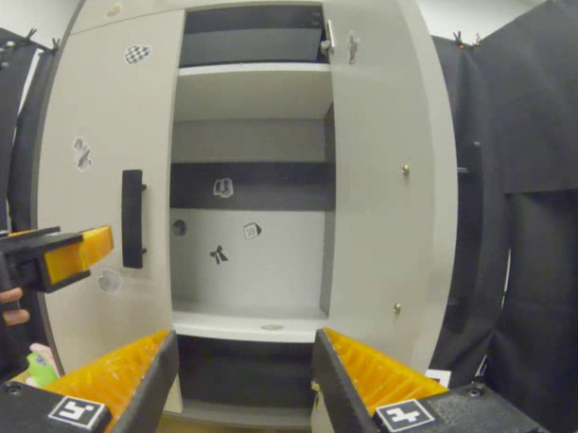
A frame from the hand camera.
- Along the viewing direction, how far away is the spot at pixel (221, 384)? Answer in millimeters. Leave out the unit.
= 575
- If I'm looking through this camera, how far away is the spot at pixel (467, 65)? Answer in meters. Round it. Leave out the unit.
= 0.92
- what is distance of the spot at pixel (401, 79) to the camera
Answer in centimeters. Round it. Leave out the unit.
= 16
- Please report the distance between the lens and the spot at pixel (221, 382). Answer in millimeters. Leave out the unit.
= 582
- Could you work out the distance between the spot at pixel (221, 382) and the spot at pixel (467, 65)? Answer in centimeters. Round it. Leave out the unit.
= 146
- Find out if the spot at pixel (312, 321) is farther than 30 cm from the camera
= Yep
